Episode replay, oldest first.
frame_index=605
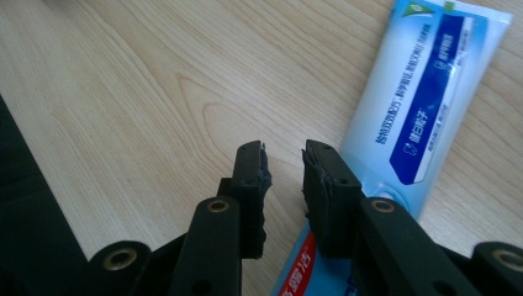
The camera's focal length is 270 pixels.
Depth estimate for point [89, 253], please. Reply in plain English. Looks like 14 centimeters.
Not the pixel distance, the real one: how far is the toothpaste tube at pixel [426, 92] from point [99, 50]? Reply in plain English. I'd say 21 centimeters.
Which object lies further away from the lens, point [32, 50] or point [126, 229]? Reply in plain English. Point [32, 50] is more distant.
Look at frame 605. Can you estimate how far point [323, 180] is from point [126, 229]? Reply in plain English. Looks like 11 centimeters.
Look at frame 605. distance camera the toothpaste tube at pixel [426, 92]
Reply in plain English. Approximately 12 centimeters.
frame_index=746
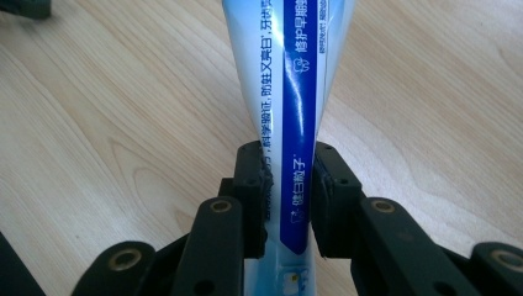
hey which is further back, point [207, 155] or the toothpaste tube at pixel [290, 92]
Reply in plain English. Point [207, 155] is farther.
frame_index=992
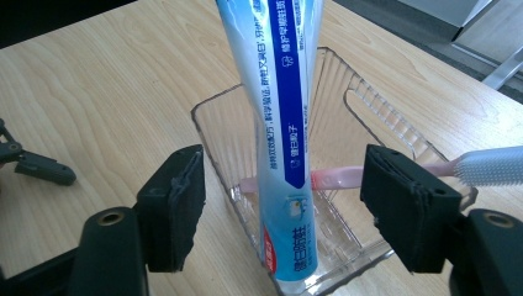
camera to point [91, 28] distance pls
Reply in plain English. The camera is 37 centimeters from point [91, 28].
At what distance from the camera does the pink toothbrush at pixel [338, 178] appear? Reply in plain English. Estimated at 15 centimeters.
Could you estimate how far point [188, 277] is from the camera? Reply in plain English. The depth is 20 centimeters.
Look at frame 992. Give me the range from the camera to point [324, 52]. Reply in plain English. Depth: 16 centimeters.
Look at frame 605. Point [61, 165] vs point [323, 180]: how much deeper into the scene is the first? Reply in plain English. About 8 centimeters.
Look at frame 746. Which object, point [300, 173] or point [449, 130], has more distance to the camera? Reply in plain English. Point [449, 130], it's more distant.
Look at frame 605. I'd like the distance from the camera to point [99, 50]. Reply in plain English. 19 centimeters.
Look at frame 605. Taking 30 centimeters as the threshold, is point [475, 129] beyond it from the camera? no
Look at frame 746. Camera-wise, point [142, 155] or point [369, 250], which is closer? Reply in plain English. That's point [369, 250].
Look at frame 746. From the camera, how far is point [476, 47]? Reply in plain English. 19 centimeters or so.
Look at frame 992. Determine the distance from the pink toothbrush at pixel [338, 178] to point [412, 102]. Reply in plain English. The distance is about 20 centimeters.
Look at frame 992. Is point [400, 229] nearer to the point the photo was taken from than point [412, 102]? yes
